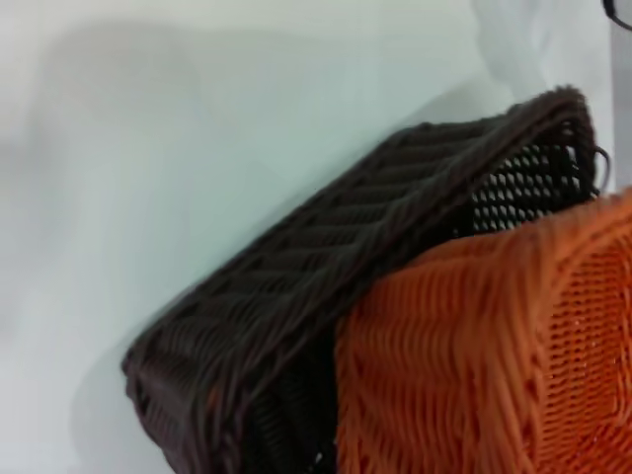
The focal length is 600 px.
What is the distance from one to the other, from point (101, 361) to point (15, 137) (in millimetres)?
97

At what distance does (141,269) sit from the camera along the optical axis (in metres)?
0.257

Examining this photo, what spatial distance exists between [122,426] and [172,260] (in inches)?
2.96

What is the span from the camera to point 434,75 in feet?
1.193

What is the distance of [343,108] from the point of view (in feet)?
1.044

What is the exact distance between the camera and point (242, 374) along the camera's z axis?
19.0 centimetres

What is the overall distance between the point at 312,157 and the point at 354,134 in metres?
0.031

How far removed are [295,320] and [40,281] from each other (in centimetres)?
10.2

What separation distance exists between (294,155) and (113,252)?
0.334 ft

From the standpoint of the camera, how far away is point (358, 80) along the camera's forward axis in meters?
0.323

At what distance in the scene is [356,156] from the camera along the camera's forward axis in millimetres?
328

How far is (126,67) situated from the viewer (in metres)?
0.237

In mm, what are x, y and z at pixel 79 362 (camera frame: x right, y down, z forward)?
(-99, 51, 246)

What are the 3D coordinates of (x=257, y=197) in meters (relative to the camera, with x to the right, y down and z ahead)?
(-0.032, -0.020, 0.289)

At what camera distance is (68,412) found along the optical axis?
24.7cm

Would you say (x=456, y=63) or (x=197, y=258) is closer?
(x=197, y=258)

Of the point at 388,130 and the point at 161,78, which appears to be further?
the point at 388,130

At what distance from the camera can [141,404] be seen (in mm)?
244

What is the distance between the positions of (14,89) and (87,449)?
0.487 feet

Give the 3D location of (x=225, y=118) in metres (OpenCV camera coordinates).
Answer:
(-0.044, -0.054, 0.271)
